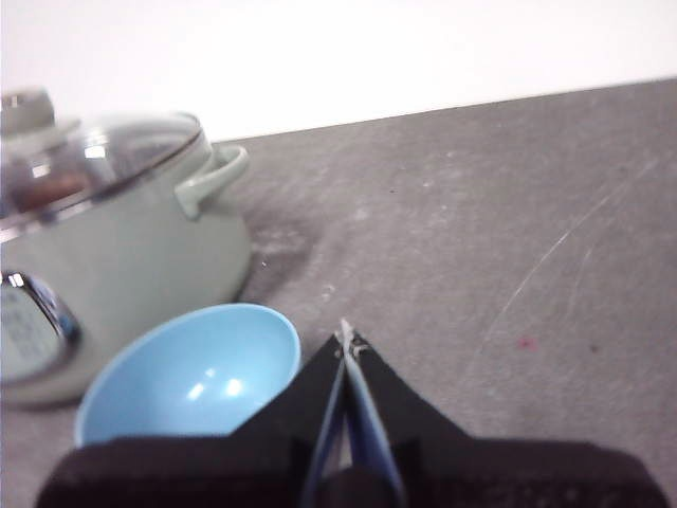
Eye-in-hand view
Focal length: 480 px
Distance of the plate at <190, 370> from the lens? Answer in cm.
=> 30 cm
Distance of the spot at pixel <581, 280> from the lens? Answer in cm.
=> 34 cm
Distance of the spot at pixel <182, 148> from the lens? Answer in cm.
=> 34 cm
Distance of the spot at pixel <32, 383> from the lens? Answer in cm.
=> 31 cm
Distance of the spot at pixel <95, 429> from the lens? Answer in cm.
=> 26 cm
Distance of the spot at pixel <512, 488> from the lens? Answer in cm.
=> 5 cm
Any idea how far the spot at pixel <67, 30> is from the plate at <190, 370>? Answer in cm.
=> 78 cm
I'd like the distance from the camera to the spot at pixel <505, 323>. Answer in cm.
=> 32 cm
